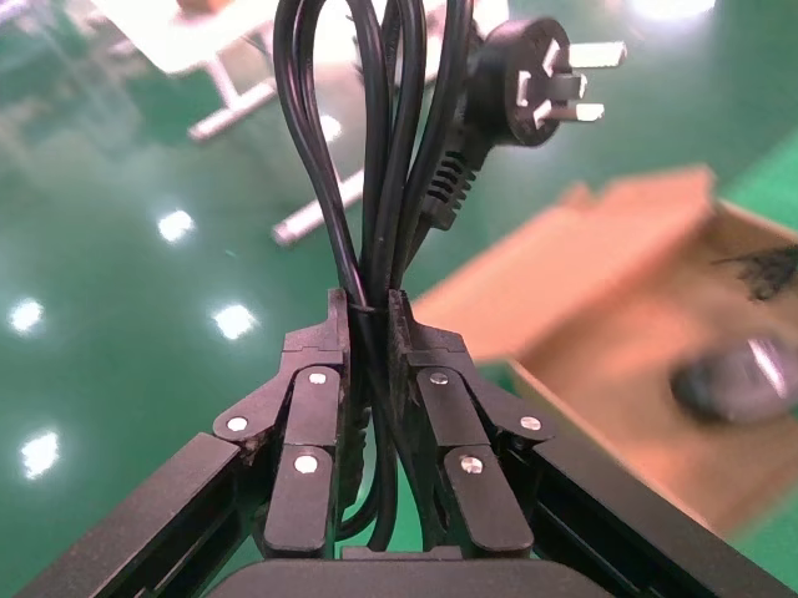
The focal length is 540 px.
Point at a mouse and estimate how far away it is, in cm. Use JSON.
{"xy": [745, 383], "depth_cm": 39.1}
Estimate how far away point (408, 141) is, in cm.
14.5
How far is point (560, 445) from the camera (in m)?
0.10
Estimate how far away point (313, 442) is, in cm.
9.9
